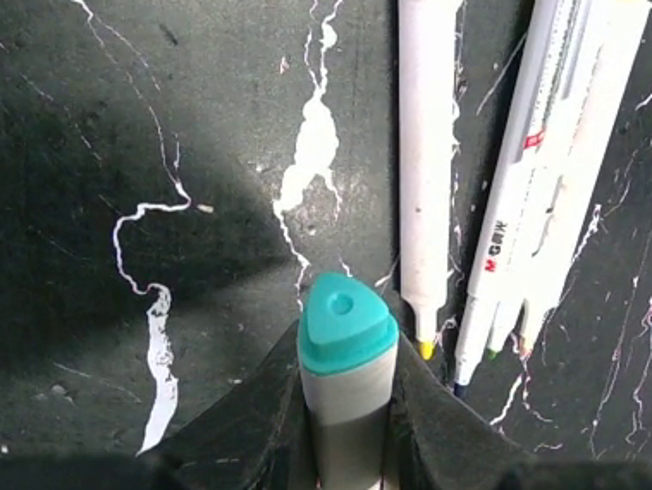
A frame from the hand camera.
Query: what is the distance from camera to the surface at (284, 305) minus the distance to the surface at (123, 238)
(1) 2.3 centimeters (2) 4.0 centimeters
Result: 1
Query: how far away is the surface at (226, 97) from the camera in this shot
(1) 22.3 centimeters (2) 9.7 centimeters (3) 14.8 centimeters
Result: 3
Query: From this vantage point, how far off is the surface at (23, 210)?
(1) 14.0 centimeters (2) 3.2 centimeters (3) 6.7 centimeters (4) 1.5 centimeters
Result: 1
Query: The surface at (551, 226) nearer to the lens than the surface at (226, 157)?
(1) Yes (2) No
Result: 2
Query: Determine the distance from the surface at (123, 238) to the surface at (551, 226).
(1) 25.1 centimeters (2) 11.5 centimeters
Result: 2
